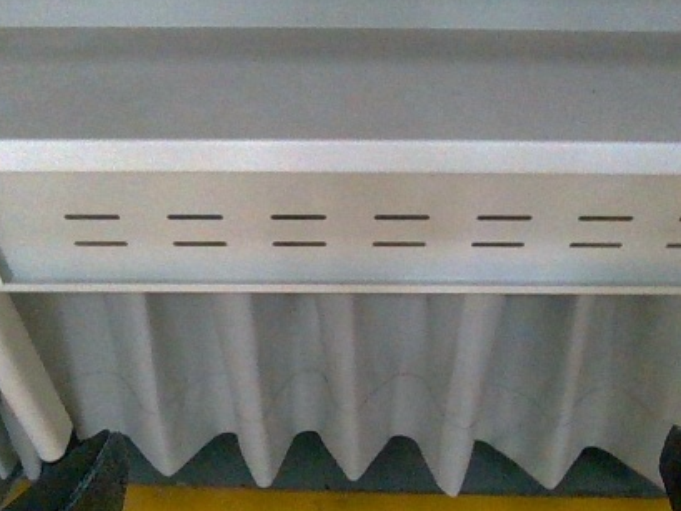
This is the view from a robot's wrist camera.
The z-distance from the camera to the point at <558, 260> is 579 mm.
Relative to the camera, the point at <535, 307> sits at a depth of 703 mm.
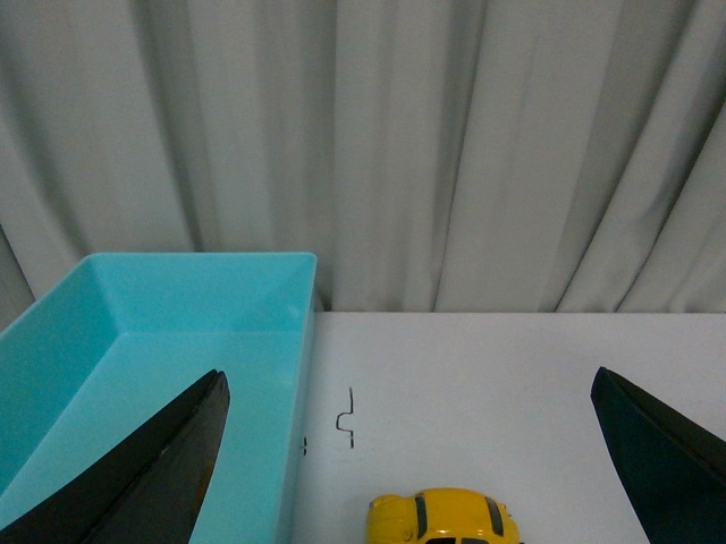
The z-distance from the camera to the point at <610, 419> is 95 mm.
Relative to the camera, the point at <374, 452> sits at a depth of 387 mm.
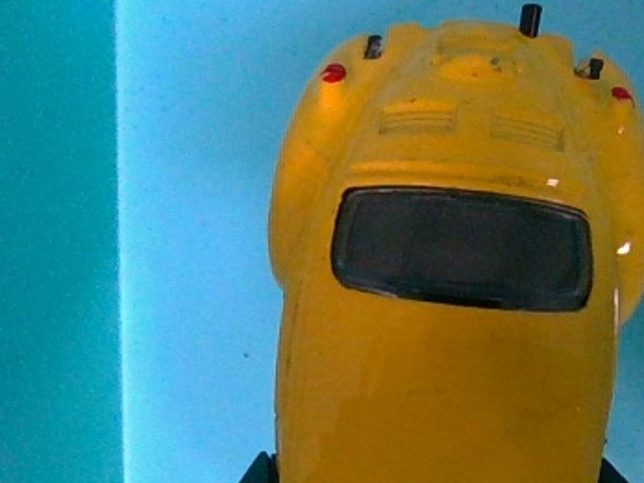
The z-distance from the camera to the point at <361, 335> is 74 mm.
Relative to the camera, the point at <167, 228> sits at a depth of 162 mm.
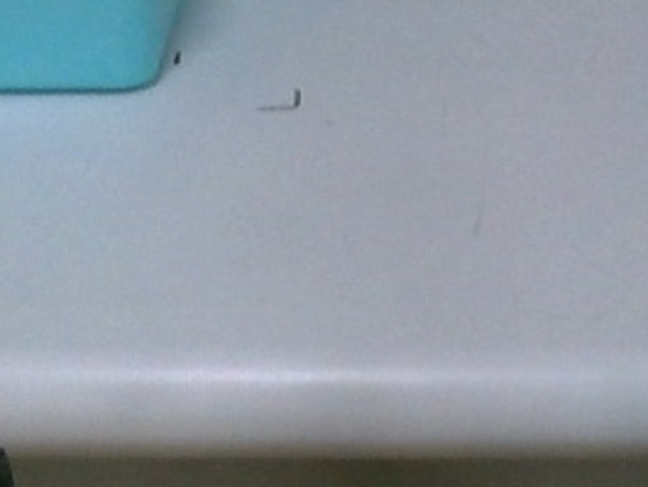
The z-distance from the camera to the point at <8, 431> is 224 mm.
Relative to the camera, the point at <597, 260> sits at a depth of 268 mm.
